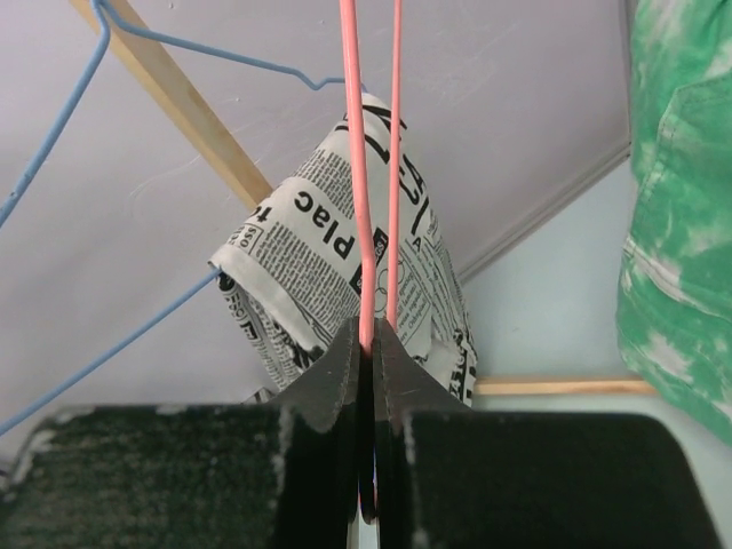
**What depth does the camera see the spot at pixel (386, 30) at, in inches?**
~19.1 inches

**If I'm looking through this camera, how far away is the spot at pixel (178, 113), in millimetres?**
~275 millimetres

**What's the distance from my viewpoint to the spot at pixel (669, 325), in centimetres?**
~29.4 centimetres

